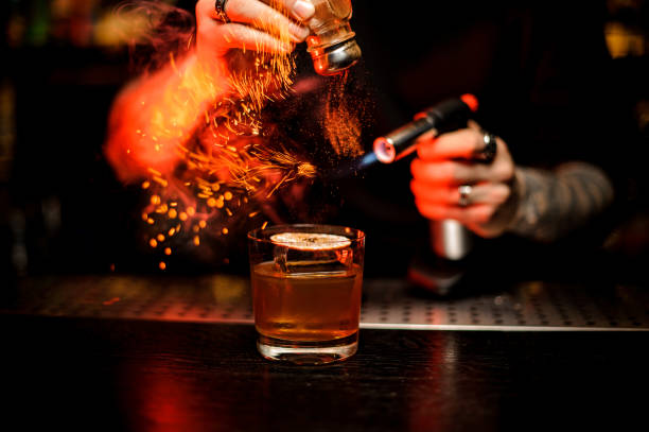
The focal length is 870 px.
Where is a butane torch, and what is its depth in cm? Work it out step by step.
Pixel: (405, 145)
Edge pixels: (426, 109), (448, 258)
Apparent span = √((448 - 426)² + (258 - 109)²) = 151 px
True span ≈ 13.7 cm
Distance from the camera = focal length × true span / apparent span = 870 × 13.7 / 151 = 78.9 cm
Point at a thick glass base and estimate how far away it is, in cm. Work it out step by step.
Pixel: (308, 349)
Edge pixels: (258, 349), (356, 348)
Apparent span = √((356 - 258)² + (349 - 348)²) = 98 px
True span ≈ 7.4 cm
Distance from the camera = focal length × true span / apparent span = 870 × 7.4 / 98 = 65.7 cm
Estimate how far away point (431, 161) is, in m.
0.852
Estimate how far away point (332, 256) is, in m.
0.643
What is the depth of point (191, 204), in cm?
83.1
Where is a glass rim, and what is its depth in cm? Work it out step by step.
Pixel: (305, 226)
Edge pixels: (248, 231), (363, 231)
Apparent span = 363 - 248 = 115 px
True span ≈ 8.8 cm
Distance from the camera = focal length × true span / apparent span = 870 × 8.8 / 115 = 66.6 cm
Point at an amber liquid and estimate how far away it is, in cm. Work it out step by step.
Pixel: (307, 304)
Edge pixels: (253, 300), (360, 306)
Apparent span = √((360 - 253)² + (306 - 300)²) = 107 px
True span ≈ 7.9 cm
Distance from the camera = focal length × true span / apparent span = 870 × 7.9 / 107 = 64.2 cm
